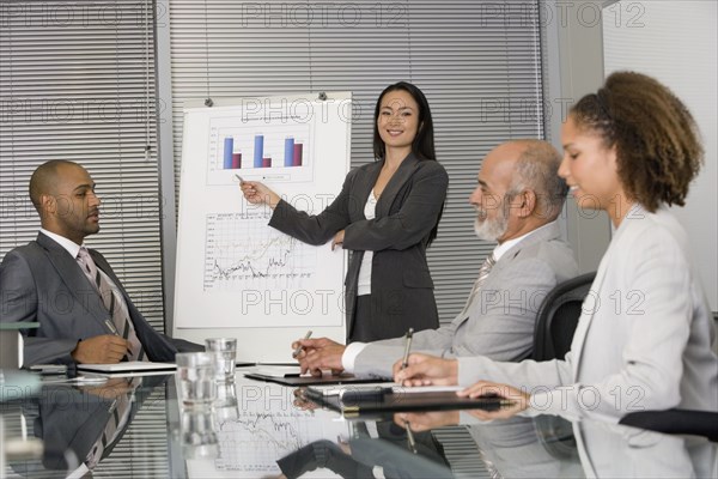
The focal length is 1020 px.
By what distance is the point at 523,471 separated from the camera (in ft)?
3.74

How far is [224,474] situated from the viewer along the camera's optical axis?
1.17 meters

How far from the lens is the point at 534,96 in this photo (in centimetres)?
566

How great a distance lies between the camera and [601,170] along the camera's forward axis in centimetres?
196

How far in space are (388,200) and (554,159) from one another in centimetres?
149

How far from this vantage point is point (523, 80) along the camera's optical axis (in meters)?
5.66

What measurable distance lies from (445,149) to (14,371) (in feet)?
11.0

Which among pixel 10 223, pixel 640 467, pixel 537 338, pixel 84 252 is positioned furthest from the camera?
pixel 10 223

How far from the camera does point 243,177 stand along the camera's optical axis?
4383 mm

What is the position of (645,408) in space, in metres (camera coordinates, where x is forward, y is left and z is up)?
(1.65, -0.46, -0.27)

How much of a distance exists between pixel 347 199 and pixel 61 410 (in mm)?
2299

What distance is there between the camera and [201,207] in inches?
173

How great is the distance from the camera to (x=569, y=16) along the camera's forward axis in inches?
213

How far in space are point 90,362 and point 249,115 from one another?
5.37ft

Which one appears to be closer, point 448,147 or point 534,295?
point 534,295

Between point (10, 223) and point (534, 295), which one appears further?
point (10, 223)

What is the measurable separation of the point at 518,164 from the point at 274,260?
73.1 inches

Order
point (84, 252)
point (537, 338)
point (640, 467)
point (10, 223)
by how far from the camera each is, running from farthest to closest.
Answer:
point (10, 223)
point (84, 252)
point (537, 338)
point (640, 467)

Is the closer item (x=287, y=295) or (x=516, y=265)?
(x=516, y=265)

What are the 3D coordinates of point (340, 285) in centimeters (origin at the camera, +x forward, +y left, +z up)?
(414, 8, -19)

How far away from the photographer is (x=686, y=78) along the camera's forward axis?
4246 millimetres

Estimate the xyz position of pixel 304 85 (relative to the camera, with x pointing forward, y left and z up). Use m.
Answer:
(5.48, 0.29, 0.83)

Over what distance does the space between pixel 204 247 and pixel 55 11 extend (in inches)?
73.2
